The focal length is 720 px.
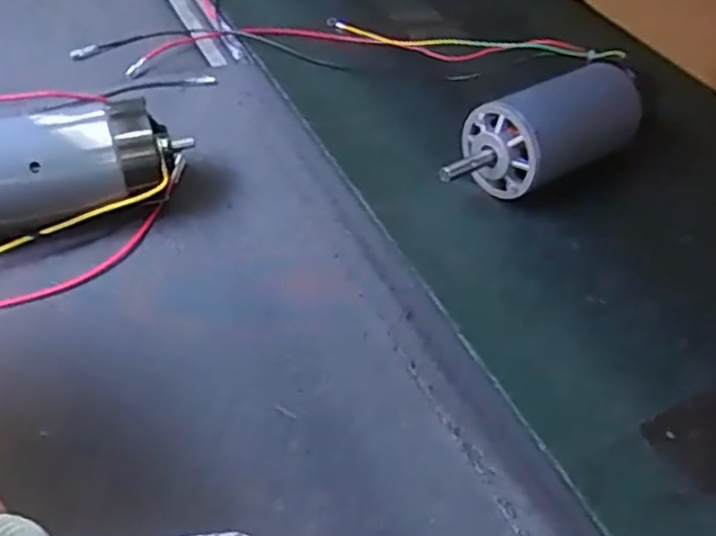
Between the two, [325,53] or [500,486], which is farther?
[325,53]

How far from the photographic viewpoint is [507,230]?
1.748 ft

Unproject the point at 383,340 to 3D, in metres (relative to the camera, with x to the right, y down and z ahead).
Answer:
(0.016, 0.045, 0.447)

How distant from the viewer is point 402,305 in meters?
0.47

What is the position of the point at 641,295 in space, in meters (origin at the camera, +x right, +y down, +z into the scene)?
(0.198, 0.019, 0.501)

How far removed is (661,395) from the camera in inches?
17.17

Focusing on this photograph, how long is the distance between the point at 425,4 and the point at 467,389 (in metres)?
0.52

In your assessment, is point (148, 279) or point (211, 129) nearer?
point (148, 279)

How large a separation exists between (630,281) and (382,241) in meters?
0.18

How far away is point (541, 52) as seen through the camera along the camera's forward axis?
0.62 meters

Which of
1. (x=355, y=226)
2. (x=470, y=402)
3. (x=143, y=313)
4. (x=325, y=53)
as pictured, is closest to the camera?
(x=470, y=402)

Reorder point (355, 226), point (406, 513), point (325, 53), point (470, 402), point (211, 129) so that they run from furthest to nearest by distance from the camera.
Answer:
point (325, 53), point (211, 129), point (355, 226), point (470, 402), point (406, 513)

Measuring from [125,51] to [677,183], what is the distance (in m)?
0.51

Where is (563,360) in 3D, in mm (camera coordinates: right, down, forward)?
(129, 58, 449)

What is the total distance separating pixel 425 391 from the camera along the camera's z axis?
423 millimetres

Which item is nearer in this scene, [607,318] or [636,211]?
[607,318]

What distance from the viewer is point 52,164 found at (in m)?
0.46

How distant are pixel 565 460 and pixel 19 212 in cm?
37.2

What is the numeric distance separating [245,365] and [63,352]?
0.11 metres

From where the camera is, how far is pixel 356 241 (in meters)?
0.51

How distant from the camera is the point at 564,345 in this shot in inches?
18.09

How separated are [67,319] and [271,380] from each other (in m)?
0.14

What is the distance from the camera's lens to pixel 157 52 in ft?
2.19
